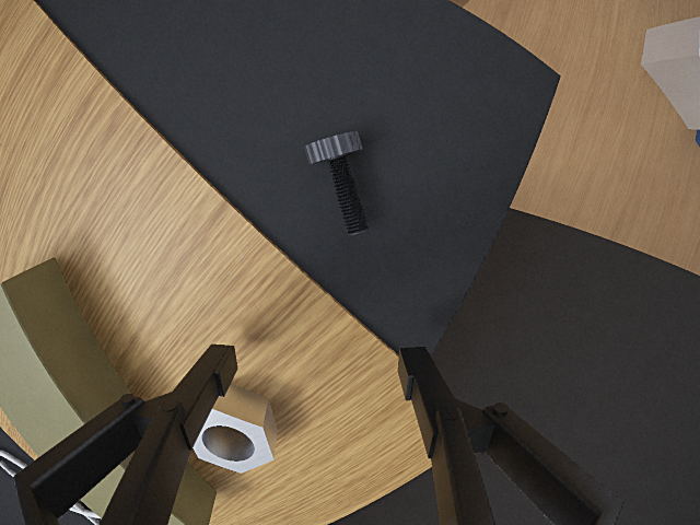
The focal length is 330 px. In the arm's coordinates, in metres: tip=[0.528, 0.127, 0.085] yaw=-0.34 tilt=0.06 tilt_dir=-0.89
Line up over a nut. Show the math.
Nut: pixel (233, 443)
Spot straight below the gripper: (316, 339)
Error right in the picture ≈ -0.045 m
Error up in the picture ≈ -0.057 m
Picture right, in the arm's axes = (cos(yaw), sin(yaw)) = (cos(-0.34), sin(-0.34)) = (0.943, -0.333)
Picture up, in the arm's axes = (-sin(yaw), cos(yaw)) = (0.333, 0.943)
Move = error right × picture right + error up × picture up = -0.045 × (0.943, -0.333) + (-0.057) × (0.333, 0.943) = (-0.061, -0.039) m
Goal = tip + move = (0.528, 0.127) + (-0.061, -0.039) = (0.467, 0.088) m
Length of the move = √((-0.061)² + (-0.039)²) = 0.072 m
Lined up before the move (within 0.02 m)? 0.072 ≥ 0.02, so no
